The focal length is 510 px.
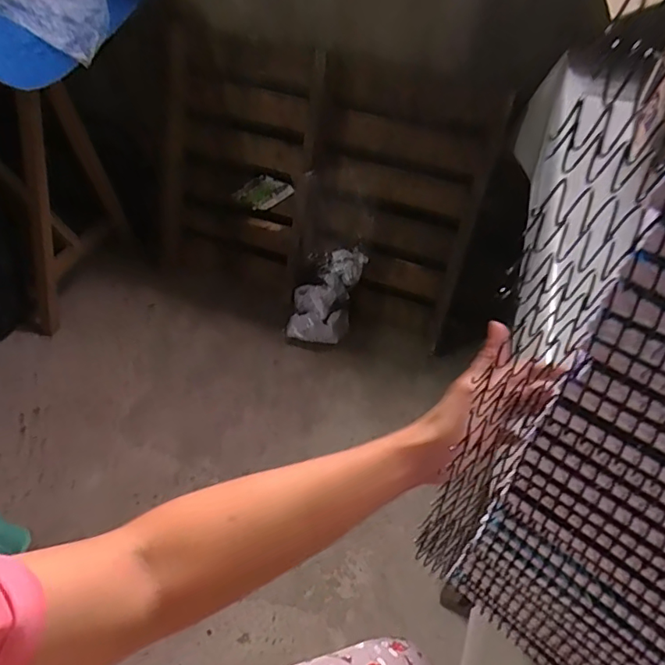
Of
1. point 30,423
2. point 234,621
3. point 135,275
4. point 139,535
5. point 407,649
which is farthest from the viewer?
point 135,275

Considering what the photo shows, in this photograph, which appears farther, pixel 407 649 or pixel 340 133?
pixel 340 133

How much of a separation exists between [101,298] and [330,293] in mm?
703

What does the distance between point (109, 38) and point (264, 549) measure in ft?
4.131

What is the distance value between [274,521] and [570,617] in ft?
0.564

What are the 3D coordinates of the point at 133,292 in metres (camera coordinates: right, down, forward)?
(-0.612, -0.124, 1.572)

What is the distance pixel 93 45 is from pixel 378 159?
724 millimetres

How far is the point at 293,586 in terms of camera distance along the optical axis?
3.650 ft

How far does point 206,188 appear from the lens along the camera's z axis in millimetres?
1566

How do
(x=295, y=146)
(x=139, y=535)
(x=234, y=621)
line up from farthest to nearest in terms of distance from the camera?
1. (x=295, y=146)
2. (x=234, y=621)
3. (x=139, y=535)

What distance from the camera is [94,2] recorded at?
1.090 meters

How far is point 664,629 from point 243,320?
1.437 m

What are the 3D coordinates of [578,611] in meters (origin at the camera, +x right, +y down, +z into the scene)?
(0.122, 0.138, 0.252)

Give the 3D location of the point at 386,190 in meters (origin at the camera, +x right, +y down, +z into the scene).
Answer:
(0.149, -0.390, 1.404)

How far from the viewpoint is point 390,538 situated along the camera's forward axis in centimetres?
112.5

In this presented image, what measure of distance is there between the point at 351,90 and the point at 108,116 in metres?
0.613

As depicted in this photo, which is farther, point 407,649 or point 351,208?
point 351,208

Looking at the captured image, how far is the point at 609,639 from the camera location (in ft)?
0.809

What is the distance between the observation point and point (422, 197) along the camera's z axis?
4.543ft

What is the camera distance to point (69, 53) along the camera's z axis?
105.7 centimetres

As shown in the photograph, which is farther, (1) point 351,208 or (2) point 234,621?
(1) point 351,208

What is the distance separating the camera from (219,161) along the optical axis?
1.513 m

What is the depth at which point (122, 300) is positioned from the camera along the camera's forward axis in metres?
1.559
